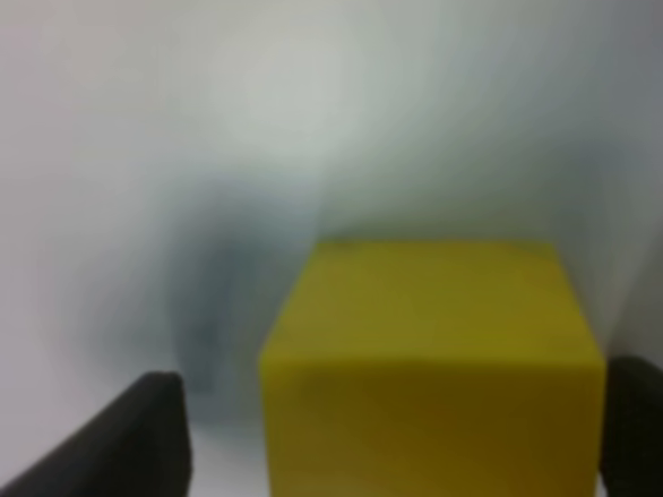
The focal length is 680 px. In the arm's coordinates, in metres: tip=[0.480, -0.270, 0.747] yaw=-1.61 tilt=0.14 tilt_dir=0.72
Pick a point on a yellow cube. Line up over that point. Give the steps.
Yellow cube: pixel (430, 362)
Spot straight below the gripper: (386, 404)
Error right in the picture ~ 0.007 m
Error up in the picture ~ 0.023 m
Picture right, in the arm's axes = (cos(yaw), sin(yaw)) = (cos(-1.61), sin(-1.61)) = (-0.039, -0.999)
Picture up, in the arm's axes = (-sin(yaw), cos(yaw)) = (0.999, -0.039)
Move = error right * picture right + error up * picture up = 0.007 * (-0.039, -0.999) + 0.023 * (0.999, -0.039) = (0.023, -0.008) m
Goal = tip + move = (0.480, -0.270) + (0.023, -0.008) = (0.503, -0.278) m
Length of the move = sqrt(0.023**2 + (-0.008)**2) = 0.024 m
Lined up before moving (within 0.02 m)? 0.024 >= 0.02, so no
